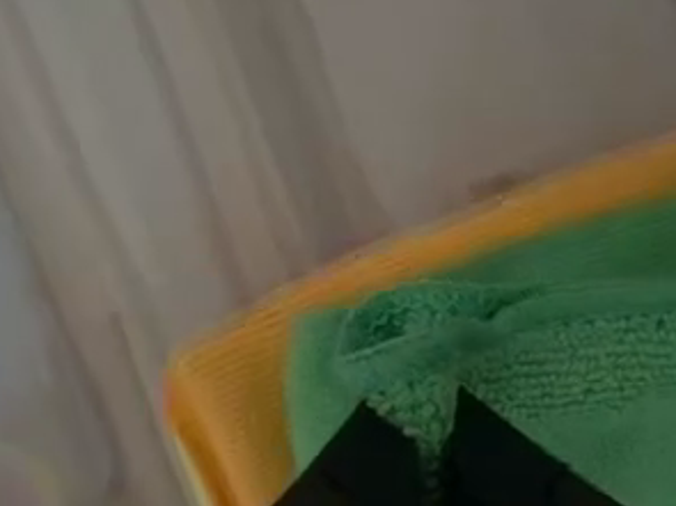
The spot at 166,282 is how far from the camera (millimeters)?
225
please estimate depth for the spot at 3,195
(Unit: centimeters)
22.6
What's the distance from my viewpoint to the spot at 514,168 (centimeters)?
22.7
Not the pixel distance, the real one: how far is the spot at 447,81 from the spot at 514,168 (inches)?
1.3
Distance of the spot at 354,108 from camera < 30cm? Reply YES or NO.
YES.
